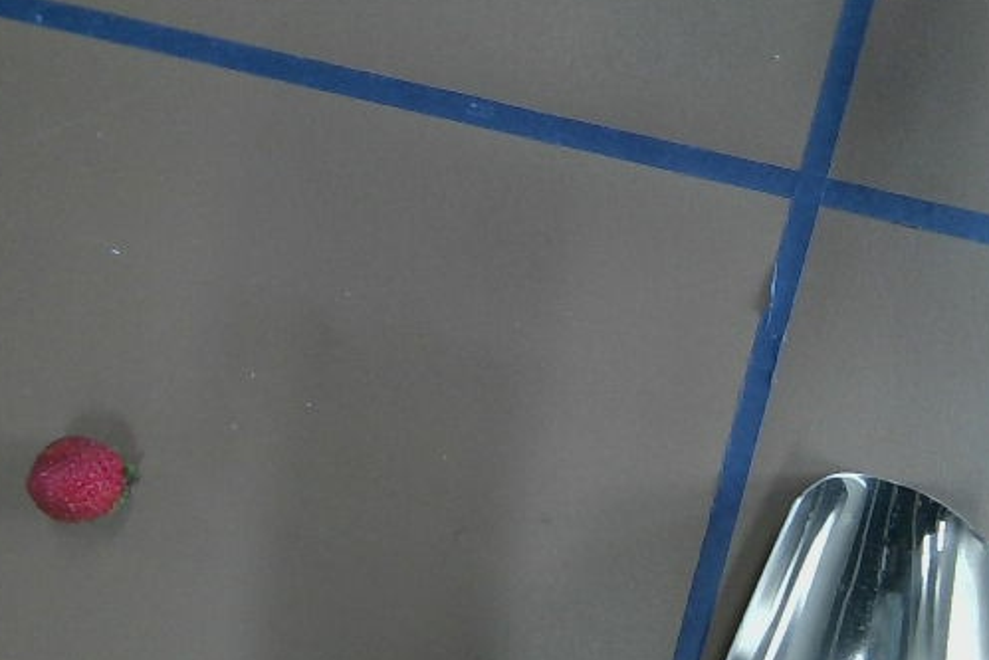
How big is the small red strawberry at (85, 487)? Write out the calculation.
True span ≈ 3.1 cm
Edges: (45, 447), (110, 512)
Span in pixels = √((110 − 45)² + (512 − 447)²) = 92 px
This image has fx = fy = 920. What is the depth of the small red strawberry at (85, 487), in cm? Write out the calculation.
Depth = focal length × true span ÷ span in pixels = 920 × 3.1 ÷ 92 = 31.0 cm
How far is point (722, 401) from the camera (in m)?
0.33
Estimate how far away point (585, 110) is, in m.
0.33
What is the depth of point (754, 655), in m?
0.32
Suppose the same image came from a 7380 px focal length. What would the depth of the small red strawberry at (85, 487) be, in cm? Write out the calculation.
Depth = focal length × true span ÷ span in pixels = 7380 × 3.1 ÷ 92 = 248.7 cm
